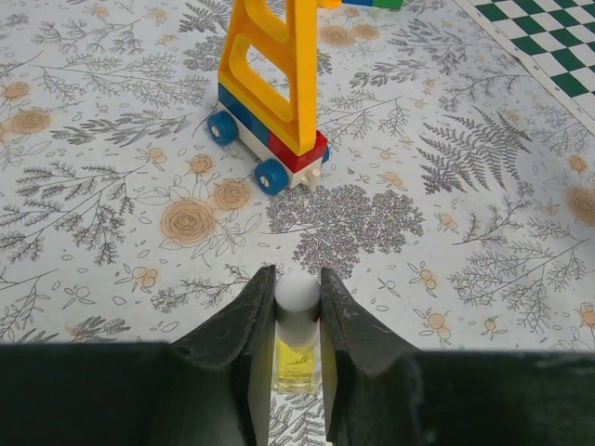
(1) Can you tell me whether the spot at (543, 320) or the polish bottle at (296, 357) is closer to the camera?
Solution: For the spot at (543, 320) versus the polish bottle at (296, 357), closer to the camera is the polish bottle at (296, 357).
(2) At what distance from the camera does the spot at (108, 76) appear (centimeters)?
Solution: The distance between the lens and the spot at (108, 76) is 36.7 cm.
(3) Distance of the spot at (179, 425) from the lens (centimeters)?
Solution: The camera sees the spot at (179, 425) at a depth of 4.1 cm.
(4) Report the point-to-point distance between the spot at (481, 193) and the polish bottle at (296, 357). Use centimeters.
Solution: The distance from the spot at (481, 193) to the polish bottle at (296, 357) is 28.2 cm.
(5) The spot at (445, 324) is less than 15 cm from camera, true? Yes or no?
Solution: no
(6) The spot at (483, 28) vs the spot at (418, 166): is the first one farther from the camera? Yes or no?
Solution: yes
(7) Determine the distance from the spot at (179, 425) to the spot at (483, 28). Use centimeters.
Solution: The spot at (179, 425) and the spot at (483, 28) sit about 60.0 cm from each other.
